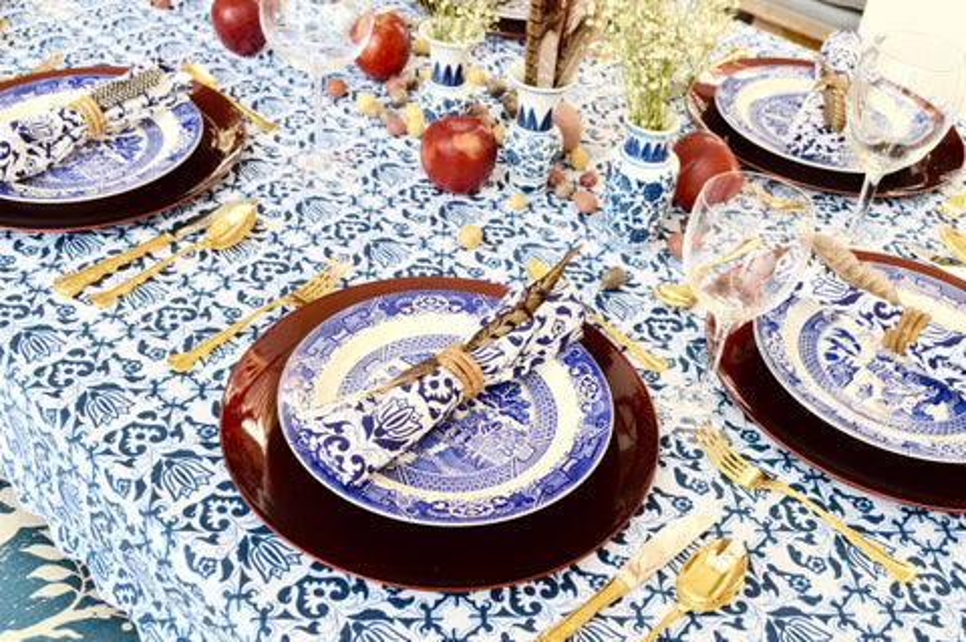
- nearer of the clear glass stemware @ (x=743, y=256) and the gold spoon @ (x=212, y=240): The clear glass stemware
- distance camera to the blue floral printed napkin @ (x=433, y=393): 93.4 cm
- sensor-to-blue and white willow pattern plate @ (x=475, y=439) distance: 94.5 cm
- the gold fork @ (x=771, y=484) range from camera: 95.9 cm
- distance from the clear glass stemware @ (x=743, y=256) to the blue and white willow pattern plate @ (x=475, y=439): 24.2 cm
- viewer distance to the surface at (x=449, y=371): 95.1 cm
- the dark red charger plate @ (x=425, y=542) depth value: 87.4 cm
